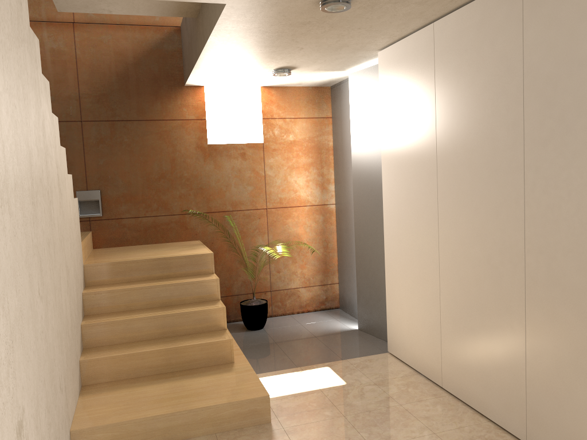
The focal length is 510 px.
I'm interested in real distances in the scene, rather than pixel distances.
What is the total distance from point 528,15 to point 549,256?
1.21 metres

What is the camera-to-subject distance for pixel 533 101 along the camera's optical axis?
8.35 ft

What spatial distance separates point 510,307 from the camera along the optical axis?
2819mm

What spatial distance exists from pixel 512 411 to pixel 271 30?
2760 mm

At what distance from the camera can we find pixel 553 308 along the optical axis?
2522mm

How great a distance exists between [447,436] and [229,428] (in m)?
1.29

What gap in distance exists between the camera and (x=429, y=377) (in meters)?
3.69

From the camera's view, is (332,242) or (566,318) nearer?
(566,318)

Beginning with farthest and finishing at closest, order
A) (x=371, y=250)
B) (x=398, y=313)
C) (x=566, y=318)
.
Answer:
(x=371, y=250)
(x=398, y=313)
(x=566, y=318)

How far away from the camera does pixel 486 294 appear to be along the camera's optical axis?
3.00 m

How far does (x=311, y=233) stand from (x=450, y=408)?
9.20ft

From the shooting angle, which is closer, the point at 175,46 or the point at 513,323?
the point at 513,323

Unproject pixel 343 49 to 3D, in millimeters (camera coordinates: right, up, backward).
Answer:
(390, 1340, -3993)

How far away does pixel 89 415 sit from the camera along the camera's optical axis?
3.00 metres

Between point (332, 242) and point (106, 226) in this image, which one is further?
point (332, 242)

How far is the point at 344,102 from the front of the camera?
5.33 metres

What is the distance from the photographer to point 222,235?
5.43 m

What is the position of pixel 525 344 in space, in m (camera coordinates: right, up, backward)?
(1.25, -0.67, -2.73)

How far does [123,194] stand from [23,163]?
299cm

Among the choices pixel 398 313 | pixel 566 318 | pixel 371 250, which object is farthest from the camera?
pixel 371 250

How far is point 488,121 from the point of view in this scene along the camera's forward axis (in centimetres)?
288

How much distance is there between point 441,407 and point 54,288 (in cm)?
244

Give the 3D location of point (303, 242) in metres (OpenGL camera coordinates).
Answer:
(0.11, -0.25, -5.70)
